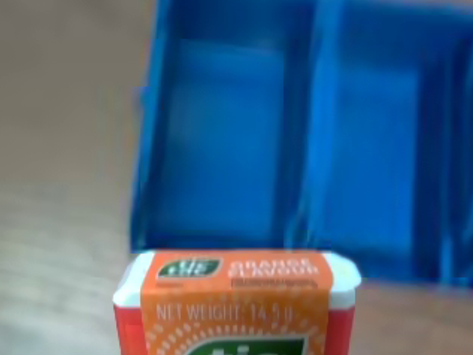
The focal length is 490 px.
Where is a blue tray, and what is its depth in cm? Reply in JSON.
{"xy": [384, 260], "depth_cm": 32.8}
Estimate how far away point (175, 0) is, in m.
0.278
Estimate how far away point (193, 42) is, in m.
0.345
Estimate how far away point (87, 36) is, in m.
0.342
